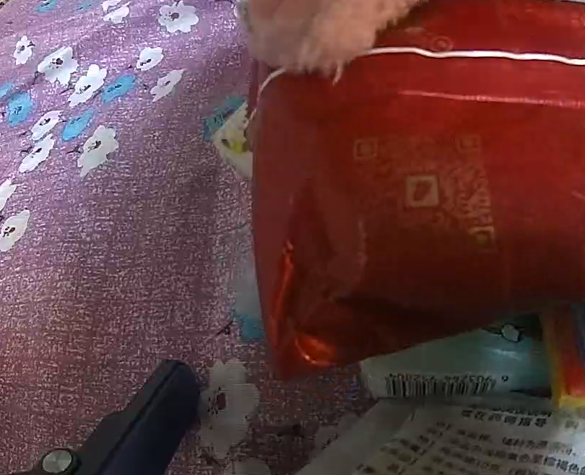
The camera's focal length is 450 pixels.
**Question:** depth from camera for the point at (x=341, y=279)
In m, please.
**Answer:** 0.071 metres.

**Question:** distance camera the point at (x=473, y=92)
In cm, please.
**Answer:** 6.9 centimetres.

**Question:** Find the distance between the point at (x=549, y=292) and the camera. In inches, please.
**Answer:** 2.4 inches.

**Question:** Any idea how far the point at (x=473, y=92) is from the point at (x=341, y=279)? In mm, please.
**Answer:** 39 millimetres.

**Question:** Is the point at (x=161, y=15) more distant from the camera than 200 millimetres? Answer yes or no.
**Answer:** Yes.

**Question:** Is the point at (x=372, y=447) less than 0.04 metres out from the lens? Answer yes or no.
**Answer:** No.

